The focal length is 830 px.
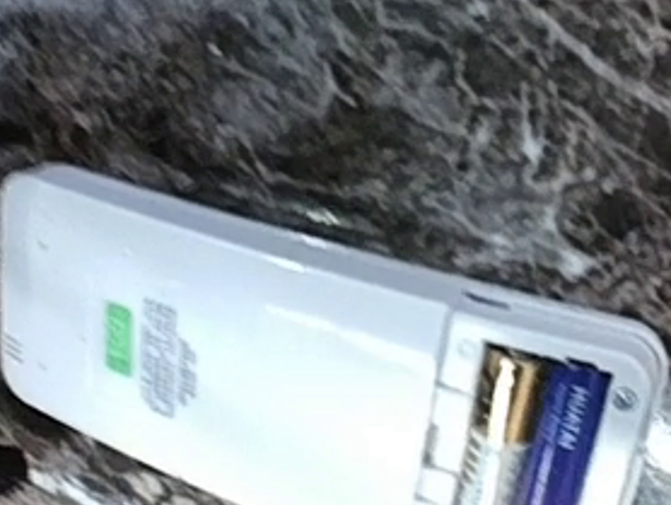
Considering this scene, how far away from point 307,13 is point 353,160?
2.8 cm

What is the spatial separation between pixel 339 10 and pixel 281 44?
14 mm

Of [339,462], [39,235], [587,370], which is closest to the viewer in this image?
[587,370]

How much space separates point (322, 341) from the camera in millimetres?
141

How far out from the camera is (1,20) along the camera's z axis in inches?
7.24

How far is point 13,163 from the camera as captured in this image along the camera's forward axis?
19.1 centimetres

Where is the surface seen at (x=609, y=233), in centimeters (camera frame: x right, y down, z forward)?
(4.5, -0.3, 13.2)

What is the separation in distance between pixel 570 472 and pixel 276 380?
0.053 m

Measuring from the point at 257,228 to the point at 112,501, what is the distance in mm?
97

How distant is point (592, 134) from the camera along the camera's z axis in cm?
12.9

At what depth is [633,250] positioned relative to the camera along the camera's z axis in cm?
13.1

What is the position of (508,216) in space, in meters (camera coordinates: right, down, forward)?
(0.029, -0.006, 0.139)

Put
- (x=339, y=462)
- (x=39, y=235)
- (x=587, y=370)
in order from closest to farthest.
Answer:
(x=587, y=370) < (x=339, y=462) < (x=39, y=235)

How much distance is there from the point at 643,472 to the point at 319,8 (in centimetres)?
10.3

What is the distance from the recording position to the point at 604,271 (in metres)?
0.134

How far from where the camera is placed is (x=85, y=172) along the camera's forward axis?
0.554 ft

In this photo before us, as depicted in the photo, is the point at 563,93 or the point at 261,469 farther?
the point at 261,469

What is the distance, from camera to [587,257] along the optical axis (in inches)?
5.29

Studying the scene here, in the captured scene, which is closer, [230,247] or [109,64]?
[230,247]

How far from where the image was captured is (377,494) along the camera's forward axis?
144 millimetres

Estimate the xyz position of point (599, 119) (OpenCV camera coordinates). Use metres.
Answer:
(0.043, -0.021, 0.128)

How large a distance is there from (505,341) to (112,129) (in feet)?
0.316

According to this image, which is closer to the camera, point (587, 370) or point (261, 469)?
point (587, 370)
